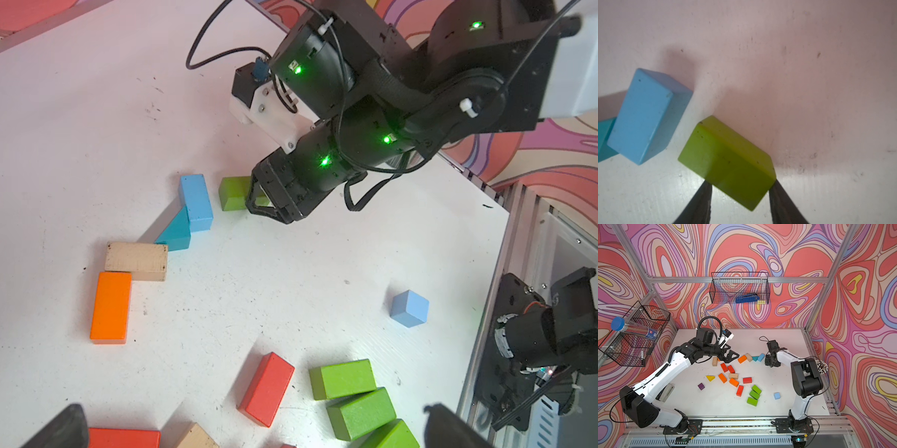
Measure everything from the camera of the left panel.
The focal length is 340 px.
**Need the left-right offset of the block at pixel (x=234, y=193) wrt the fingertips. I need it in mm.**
Left by 19 millimeters

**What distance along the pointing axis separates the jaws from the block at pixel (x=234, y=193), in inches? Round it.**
Roughly 13 inches

